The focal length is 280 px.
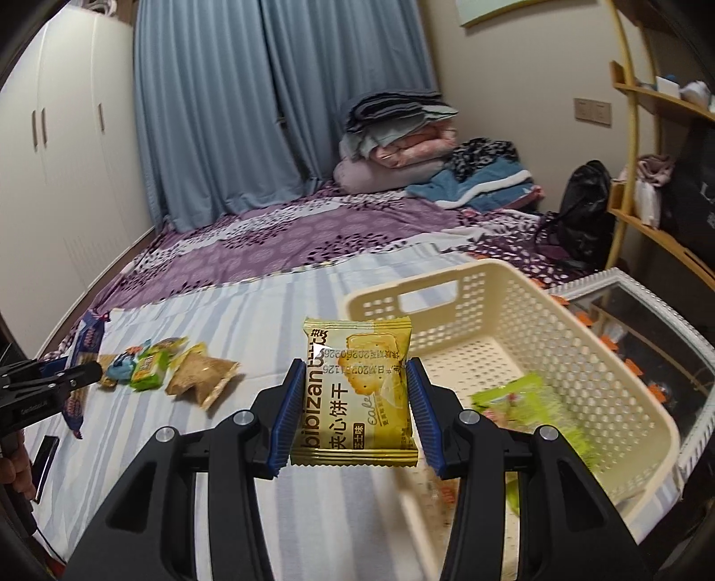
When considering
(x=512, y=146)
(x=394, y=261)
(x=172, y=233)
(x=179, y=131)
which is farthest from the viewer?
(x=172, y=233)

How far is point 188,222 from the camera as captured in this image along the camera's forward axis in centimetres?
136.9

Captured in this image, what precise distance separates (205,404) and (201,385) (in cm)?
2.5

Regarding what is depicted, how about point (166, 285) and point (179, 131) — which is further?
point (179, 131)

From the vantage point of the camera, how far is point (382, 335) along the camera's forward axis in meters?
0.127

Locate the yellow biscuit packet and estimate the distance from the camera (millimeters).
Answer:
(358,389), 108 millimeters

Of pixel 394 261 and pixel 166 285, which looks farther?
pixel 166 285

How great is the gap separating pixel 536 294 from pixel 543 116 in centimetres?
105.9

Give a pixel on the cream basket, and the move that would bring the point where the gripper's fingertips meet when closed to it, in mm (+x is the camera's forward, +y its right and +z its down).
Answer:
[559,322], offset (73, 185, -11)

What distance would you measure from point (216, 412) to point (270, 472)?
0.290m

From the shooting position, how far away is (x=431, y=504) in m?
0.170

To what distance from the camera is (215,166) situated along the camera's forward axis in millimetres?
1293

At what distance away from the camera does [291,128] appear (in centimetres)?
126.7

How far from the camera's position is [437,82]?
134.6cm

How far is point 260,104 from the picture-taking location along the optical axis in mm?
1162

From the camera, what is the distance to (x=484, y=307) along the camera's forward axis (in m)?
0.309

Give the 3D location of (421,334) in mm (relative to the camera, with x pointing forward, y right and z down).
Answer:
(305, 74, 45)

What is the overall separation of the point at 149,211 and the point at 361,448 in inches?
69.74

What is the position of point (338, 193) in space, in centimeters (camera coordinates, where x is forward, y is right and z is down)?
(137.2, -9.6, -53.1)
